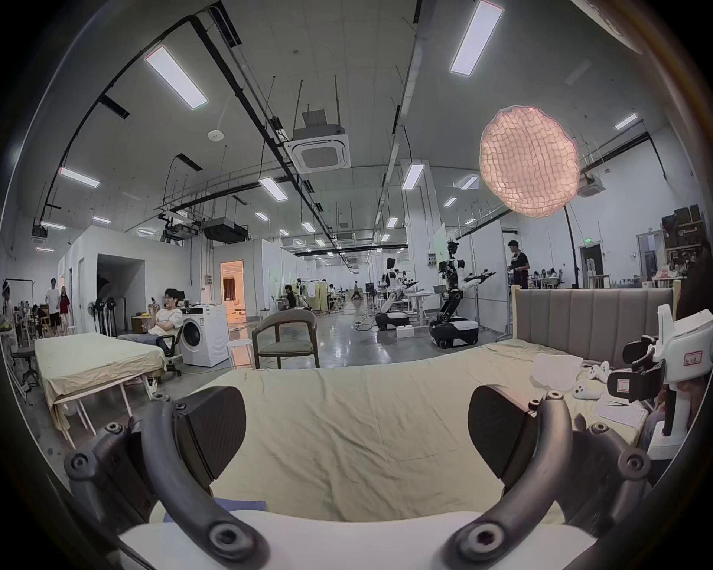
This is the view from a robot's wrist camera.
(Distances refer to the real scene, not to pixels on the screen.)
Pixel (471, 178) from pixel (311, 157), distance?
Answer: about 6.734 m
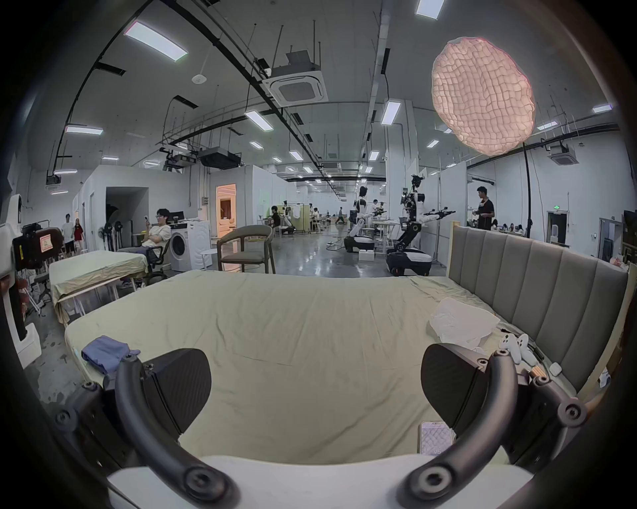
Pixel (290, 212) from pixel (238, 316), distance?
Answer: about 7.573 m
